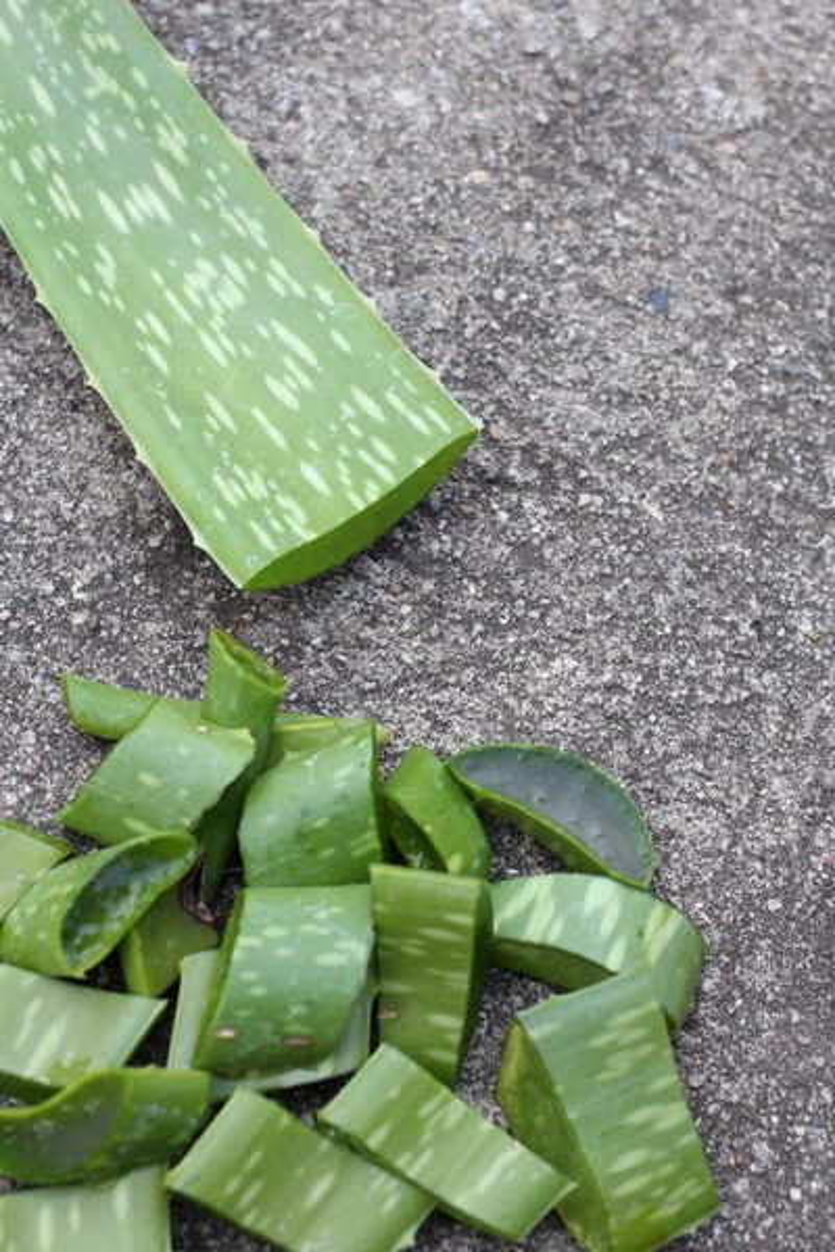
What's the camera's distance to the sliced aloe cube at (608, 1115)? No need to be exact. Answer in a sentence.
The sliced aloe cube at (608, 1115) sits 54 cm from the camera.
How far does the camera sit from the small green aloe chunk at (443, 1146)? No need to be exact. Answer in a sentence.
The range from the camera to the small green aloe chunk at (443, 1146) is 54 cm.
depth of the spot at pixel (255, 516)
No need to be exact. Answer in a sentence.
Looking through the camera, the spot at pixel (255, 516) is about 62 cm away.
Tell me the distance from the camera to the spot at pixel (422, 1031). No need to be exact. Answer in a sentence.
The depth of the spot at pixel (422, 1031) is 55 cm.
What depth would a depth sensor at the camera report for the spot at pixel (385, 445)? No need to be exact. Answer in a sentence.
Seen from the camera, the spot at pixel (385, 445) lies at a depth of 62 cm.
